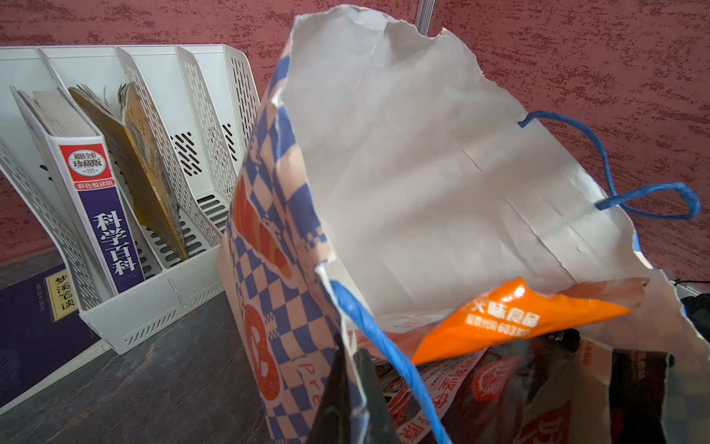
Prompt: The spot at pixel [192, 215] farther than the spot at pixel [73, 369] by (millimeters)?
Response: 158

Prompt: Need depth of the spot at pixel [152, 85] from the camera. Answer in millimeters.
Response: 414

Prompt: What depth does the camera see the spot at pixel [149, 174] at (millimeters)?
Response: 315

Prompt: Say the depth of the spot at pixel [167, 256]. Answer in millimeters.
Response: 432

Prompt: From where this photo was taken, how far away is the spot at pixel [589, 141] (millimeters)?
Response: 578

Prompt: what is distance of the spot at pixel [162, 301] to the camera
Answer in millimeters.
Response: 328

